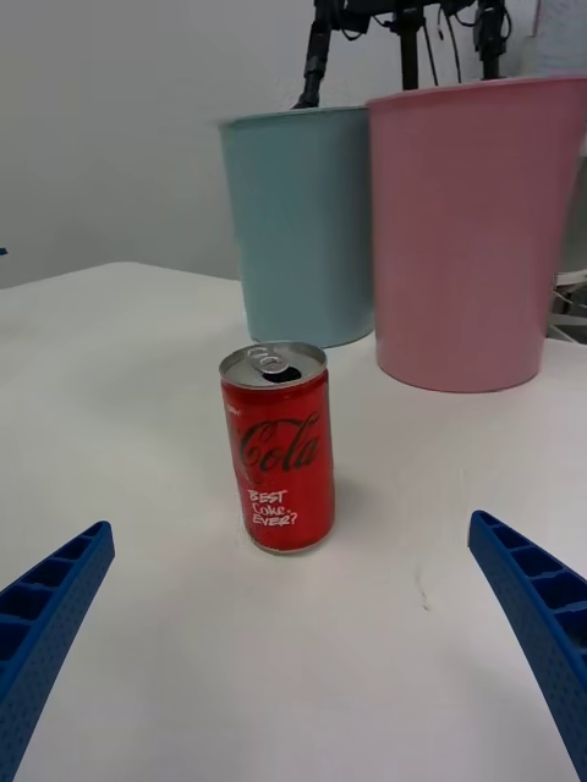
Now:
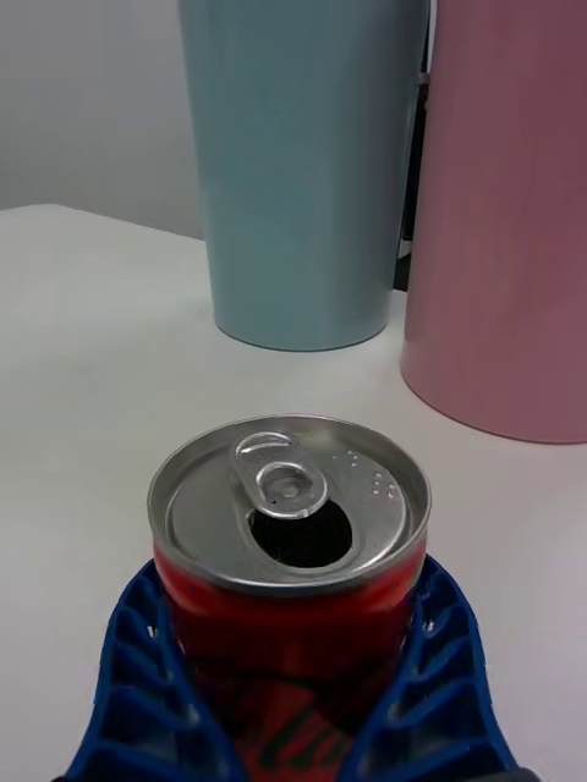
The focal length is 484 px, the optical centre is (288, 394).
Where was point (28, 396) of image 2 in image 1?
[127, 380]
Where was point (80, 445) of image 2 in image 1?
[163, 404]
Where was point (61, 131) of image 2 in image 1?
[125, 201]
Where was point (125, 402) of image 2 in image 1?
[189, 381]
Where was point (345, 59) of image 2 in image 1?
[322, 162]
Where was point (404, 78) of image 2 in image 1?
[363, 168]
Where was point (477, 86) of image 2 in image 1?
[389, 179]
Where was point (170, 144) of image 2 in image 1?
[214, 205]
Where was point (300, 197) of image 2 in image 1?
[300, 245]
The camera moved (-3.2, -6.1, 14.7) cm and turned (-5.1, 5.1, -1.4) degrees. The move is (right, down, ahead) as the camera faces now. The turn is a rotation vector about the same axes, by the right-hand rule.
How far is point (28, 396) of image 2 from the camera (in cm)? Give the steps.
Match in image 1: (127, 380)
Lens distortion: small
Corrected for the turn = (127, 380) rotated by (5.1, -5.1, 1.4) degrees = (77, 331)
Shift in y = 331 - 396 = -65 px
Pixels from centre = 331 - 394 = -63 px
Depth = (focal length * move down - pixels from centre * move ahead) / shift = (484 * (-6.1) - (-63) * 14.7) / (-65) = (-2952.4 - (-926.1)) / (-65) = -2026.3 / (-65) = 31.2 cm
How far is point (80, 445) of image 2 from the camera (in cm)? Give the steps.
Match in image 1: (163, 404)
Lens distortion: small
Corrected for the turn = (163, 404) rotated by (5.1, -5.1, 1.4) degrees = (116, 357)
Shift in y = 357 - 445 = -88 px
Pixels from centre = 357 - 394 = -37 px
Depth = (focal length * move down - pixels from centre * move ahead) / shift = (484 * (-6.1) - (-37) * 14.7) / (-88) = (-2952.4 - (-543.9)) / (-88) = -2408.5 / (-88) = 27.4 cm
